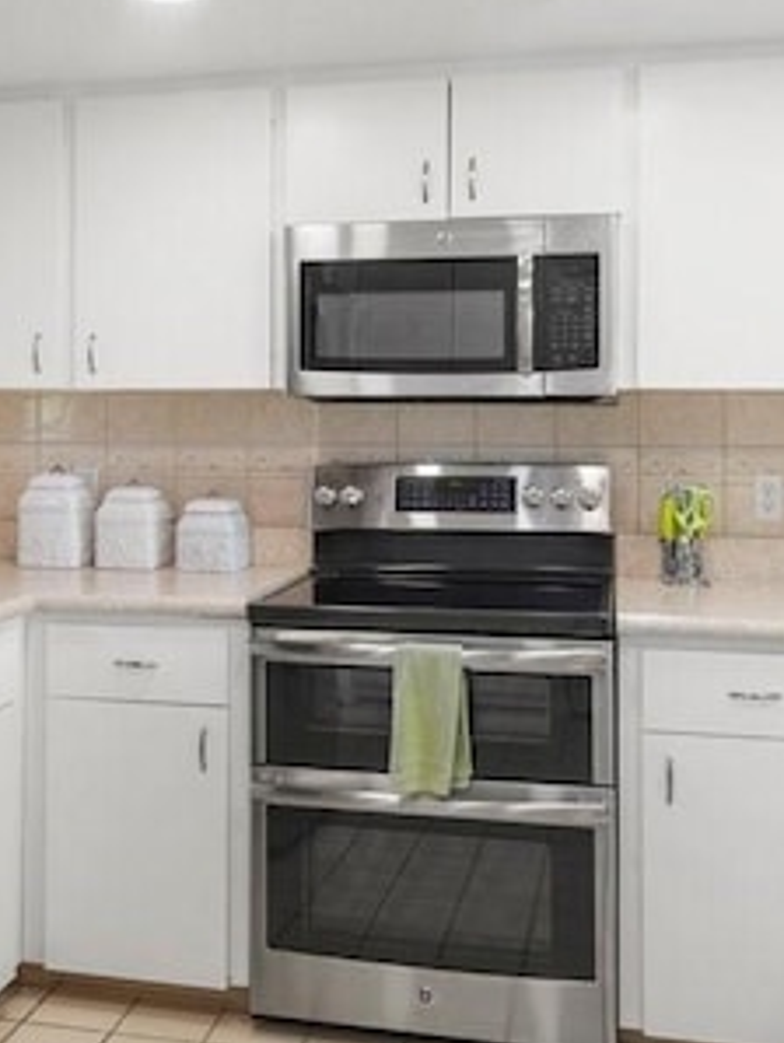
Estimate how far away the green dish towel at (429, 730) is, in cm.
277.3
